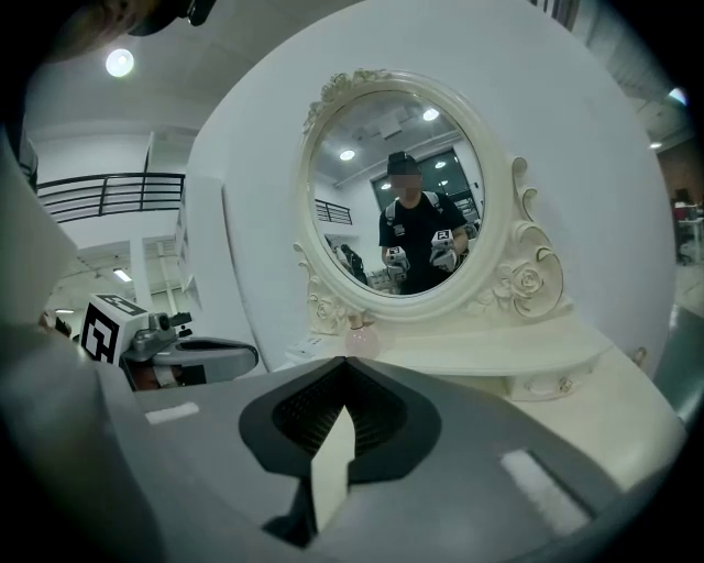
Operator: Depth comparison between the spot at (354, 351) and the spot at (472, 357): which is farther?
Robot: spot at (354, 351)
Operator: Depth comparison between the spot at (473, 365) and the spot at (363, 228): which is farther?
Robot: spot at (363, 228)
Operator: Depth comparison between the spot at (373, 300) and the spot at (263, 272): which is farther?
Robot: spot at (263, 272)
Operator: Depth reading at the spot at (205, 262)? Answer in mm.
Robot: 769
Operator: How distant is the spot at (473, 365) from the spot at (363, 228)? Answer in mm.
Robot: 380
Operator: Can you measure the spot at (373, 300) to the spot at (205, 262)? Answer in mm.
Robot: 972
